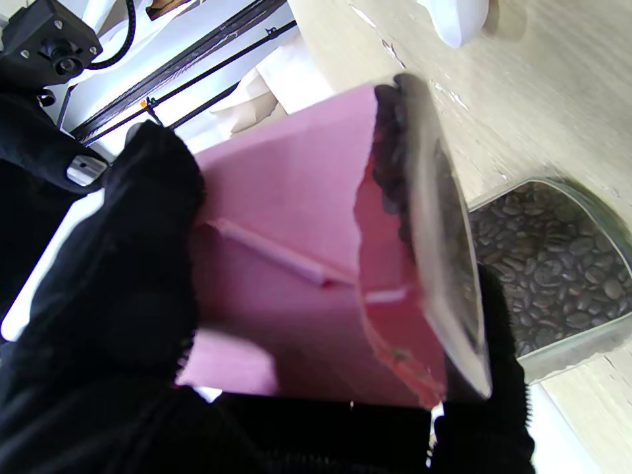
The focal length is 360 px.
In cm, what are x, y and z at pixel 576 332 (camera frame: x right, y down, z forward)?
(13.6, 5.0, 19.6)

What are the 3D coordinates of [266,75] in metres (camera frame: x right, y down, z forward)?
(-0.143, -0.464, 1.035)

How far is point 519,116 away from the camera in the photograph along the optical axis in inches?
9.40

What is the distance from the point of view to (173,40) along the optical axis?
280.9 cm

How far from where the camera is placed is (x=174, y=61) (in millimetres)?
2854

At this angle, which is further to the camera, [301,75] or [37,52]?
[301,75]

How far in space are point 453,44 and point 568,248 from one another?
0.129m

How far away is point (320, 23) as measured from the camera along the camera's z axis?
0.681 meters

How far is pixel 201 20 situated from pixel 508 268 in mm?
3255

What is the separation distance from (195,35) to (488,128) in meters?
3.134

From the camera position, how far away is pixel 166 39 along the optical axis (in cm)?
280.2

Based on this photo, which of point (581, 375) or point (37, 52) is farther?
point (581, 375)

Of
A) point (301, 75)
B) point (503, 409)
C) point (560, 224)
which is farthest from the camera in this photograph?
point (301, 75)

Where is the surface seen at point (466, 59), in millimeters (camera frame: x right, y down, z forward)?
(107, -127, 266)

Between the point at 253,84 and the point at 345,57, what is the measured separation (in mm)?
494

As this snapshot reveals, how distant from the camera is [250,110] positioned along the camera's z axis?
41.90 inches

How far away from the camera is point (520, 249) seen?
0.203 metres

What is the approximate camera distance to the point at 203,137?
108.1cm

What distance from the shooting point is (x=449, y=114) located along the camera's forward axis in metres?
0.349

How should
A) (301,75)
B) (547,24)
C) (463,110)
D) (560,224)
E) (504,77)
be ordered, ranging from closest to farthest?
(547,24) < (560,224) < (504,77) < (463,110) < (301,75)

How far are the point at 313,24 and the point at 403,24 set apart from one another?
45.8cm

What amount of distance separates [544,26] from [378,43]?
29.5 centimetres

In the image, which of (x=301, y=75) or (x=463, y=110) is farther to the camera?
(x=301, y=75)
